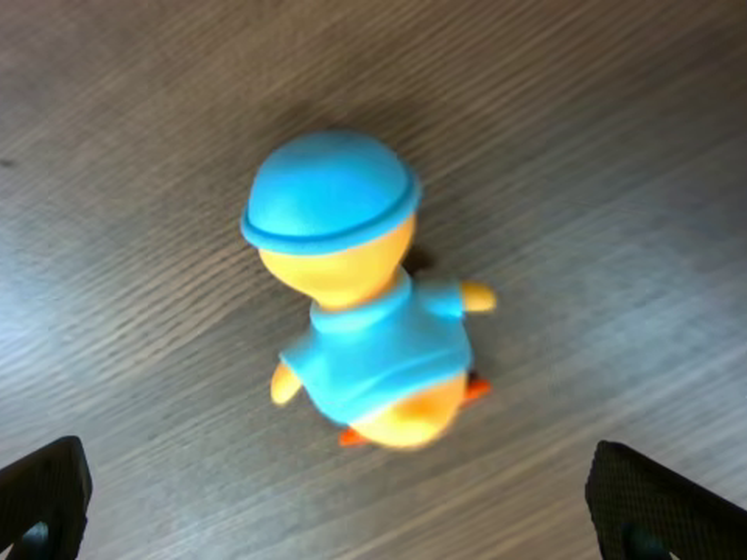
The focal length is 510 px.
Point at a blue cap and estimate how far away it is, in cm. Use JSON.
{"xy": [335, 193], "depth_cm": 13.8}
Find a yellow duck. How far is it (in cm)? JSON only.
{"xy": [380, 358], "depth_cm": 15.3}
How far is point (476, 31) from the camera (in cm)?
17.1
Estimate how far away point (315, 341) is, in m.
0.164
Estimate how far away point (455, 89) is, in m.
0.176
